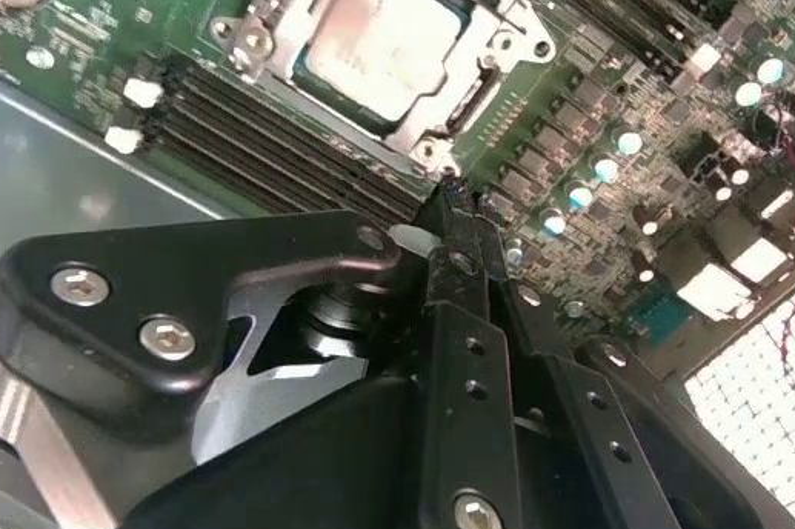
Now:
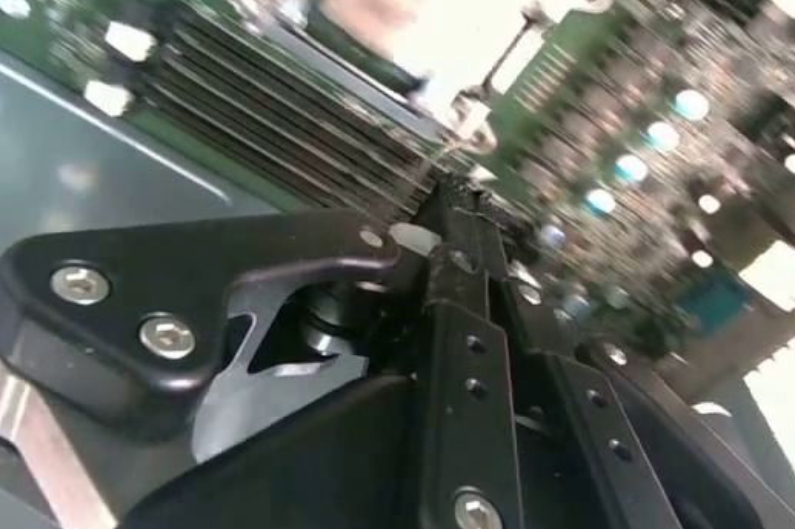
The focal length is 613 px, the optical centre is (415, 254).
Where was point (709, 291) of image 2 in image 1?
[656, 303]
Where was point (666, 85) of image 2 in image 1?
[609, 125]
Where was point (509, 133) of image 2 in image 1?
[474, 167]
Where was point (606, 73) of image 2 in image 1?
[557, 116]
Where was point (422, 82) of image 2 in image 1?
[396, 124]
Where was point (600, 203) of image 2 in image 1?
[555, 226]
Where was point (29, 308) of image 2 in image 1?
on the gripper
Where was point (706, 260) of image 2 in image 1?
[648, 276]
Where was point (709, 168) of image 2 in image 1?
[650, 195]
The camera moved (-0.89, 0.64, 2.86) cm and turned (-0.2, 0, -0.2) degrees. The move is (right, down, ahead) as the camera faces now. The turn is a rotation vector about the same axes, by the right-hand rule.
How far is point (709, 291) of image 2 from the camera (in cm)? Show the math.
Match in image 1: (656, 303)
Lens distortion: small
Without the rotation = (656, 303) rotated by (0.2, 0, 0.2) degrees = (656, 302)
Parallax in x = 656 − 709 = -53 px
Pixels from centre = 656 − 415 = 241 px
Depth = (focal length × move right − pixels from centre × move ahead) ÷ parallax = (613 × (-0.89) − 241 × 2.86) ÷ (-53) = (-545.57 − 689.26) ÷ (-53) = -1234.83 ÷ (-53) = 23.3 cm
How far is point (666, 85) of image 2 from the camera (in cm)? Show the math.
Match in image 1: (609, 125)
Lens distortion: small
Without the rotation = (609, 125) rotated by (0.2, 0, 0.2) degrees = (610, 123)
Parallax in x = 610 − 666 = -56 px
Pixels from centre = 610 − 415 = 195 px
Depth = (focal length × move right − pixels from centre × move ahead) ÷ parallax = (613 × (-0.89) − 195 × 2.86) ÷ (-56) = (-545.57 − 557.7) ÷ (-56) = -1103.27 ÷ (-56) = 19.7 cm
